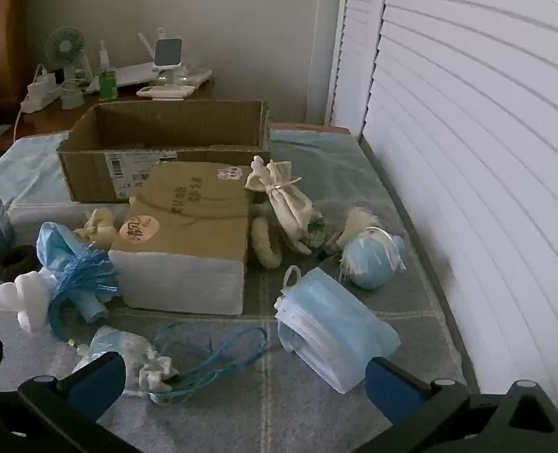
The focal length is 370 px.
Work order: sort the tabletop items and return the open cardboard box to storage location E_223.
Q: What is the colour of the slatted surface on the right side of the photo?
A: White
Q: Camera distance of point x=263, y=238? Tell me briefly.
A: 29 cm from the camera.
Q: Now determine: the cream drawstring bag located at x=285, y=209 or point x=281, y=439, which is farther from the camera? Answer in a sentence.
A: The farther one is the cream drawstring bag located at x=285, y=209.
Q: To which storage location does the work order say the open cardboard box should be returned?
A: The work order says it should be returned to storage location E_223.
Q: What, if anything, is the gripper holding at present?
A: The gripper does not appear to be holding anything.
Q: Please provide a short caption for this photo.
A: Assorted bundles and boxes on a table
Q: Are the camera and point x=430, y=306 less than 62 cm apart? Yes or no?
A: Yes.
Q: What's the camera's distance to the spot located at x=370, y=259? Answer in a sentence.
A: I'd estimate 28 cm.
